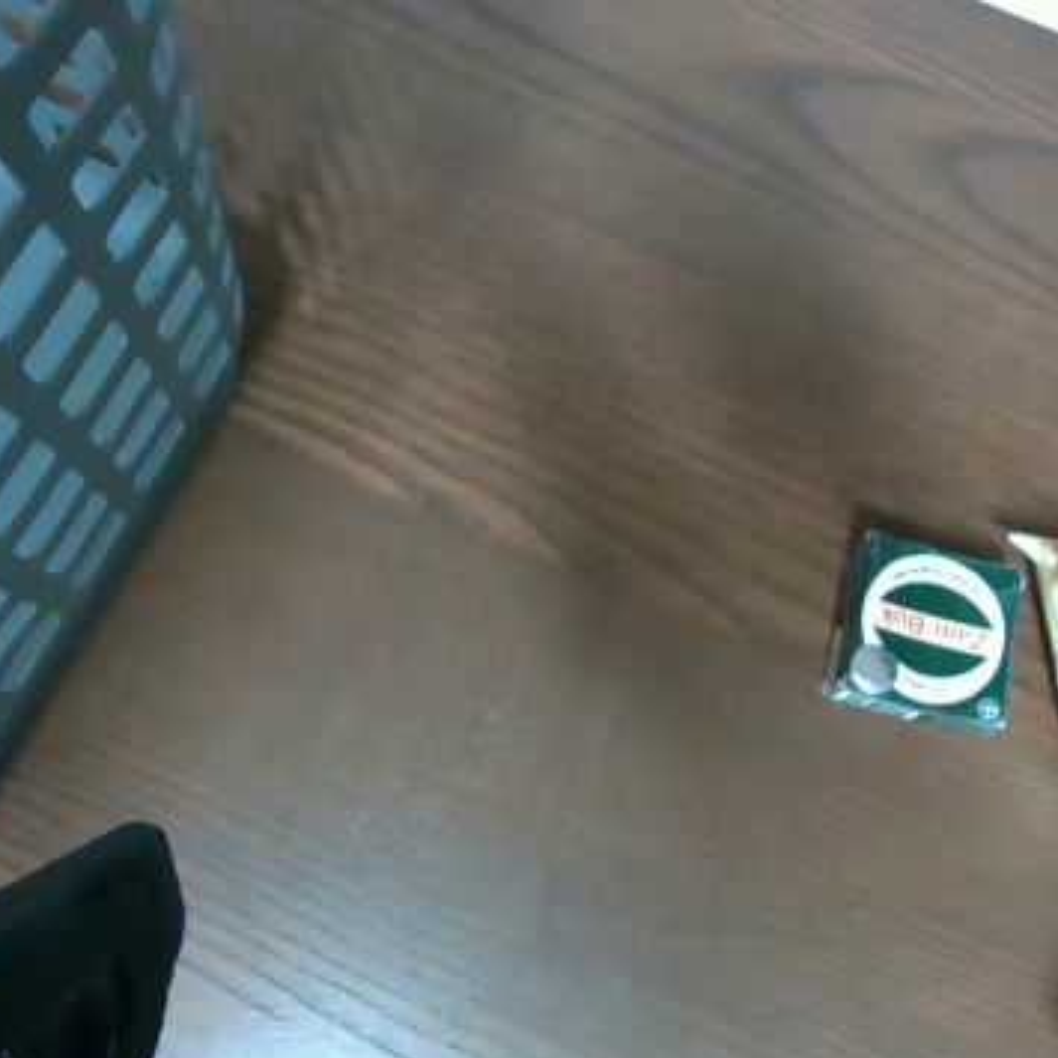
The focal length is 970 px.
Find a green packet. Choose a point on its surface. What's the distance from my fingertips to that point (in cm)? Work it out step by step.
Where the fingertips would meet: pixel (630, 881), depth ≈ 9.5 cm
Green packet: pixel (925, 600), depth ≈ 35.9 cm
Ahead = object depth − fingertip depth = 35.9 − 9.5 = 26.4 cm
Right of the fingertips ≈ 10.7 cm
Down from the fingertips ≈ -1.1 cm
Straight-line distance = √(ahead² + right² + down²) = √(26.4² + 10.7² + (-1.1)²) = 28.5 cm
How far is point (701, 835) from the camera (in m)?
0.353
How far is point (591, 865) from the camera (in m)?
0.346
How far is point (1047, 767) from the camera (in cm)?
37.5
